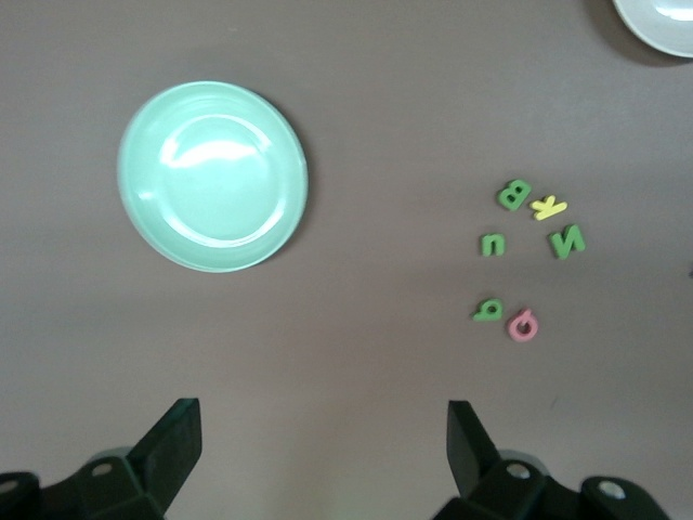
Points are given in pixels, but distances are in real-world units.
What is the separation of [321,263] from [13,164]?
1.204 ft

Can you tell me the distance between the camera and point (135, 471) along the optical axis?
0.362ft

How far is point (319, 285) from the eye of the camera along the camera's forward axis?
49.6cm

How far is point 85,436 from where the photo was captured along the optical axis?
1.830 feet

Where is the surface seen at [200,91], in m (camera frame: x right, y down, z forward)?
(-0.154, -0.179, 0.431)

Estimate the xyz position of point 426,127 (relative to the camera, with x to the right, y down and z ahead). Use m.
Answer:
(0.082, -0.147, 0.450)

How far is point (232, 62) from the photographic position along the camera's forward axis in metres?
0.440

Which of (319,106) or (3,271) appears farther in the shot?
(3,271)

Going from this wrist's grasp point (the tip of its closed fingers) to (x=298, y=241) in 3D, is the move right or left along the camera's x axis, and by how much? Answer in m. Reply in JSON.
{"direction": "left", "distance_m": 0.049}

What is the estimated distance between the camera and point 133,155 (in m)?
0.448

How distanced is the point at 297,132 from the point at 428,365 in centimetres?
31.5

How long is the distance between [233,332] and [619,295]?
463mm

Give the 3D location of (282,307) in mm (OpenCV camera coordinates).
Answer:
(-81, 51, 504)

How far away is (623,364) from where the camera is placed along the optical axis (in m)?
0.509

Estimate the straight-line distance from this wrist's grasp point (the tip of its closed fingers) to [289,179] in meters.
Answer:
0.338

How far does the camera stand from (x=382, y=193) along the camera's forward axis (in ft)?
1.536

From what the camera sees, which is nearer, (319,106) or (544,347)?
(319,106)

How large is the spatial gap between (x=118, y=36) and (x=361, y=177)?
0.966ft

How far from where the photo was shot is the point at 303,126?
1.487ft

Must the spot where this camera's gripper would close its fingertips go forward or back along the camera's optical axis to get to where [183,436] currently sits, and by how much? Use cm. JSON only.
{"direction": "back", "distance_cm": 2.9}

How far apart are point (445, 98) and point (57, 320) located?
1.741 feet

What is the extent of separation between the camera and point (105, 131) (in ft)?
1.514

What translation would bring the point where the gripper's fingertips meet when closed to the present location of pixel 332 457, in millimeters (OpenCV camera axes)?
(-12, 193, 389)

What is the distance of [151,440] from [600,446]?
23.41 inches
